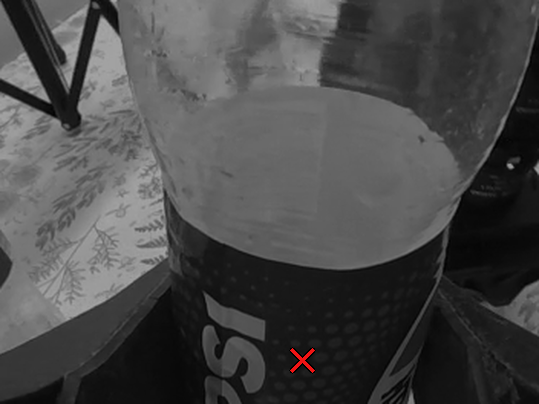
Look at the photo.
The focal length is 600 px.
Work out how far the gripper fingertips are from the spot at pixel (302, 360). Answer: roughly 0.053 metres
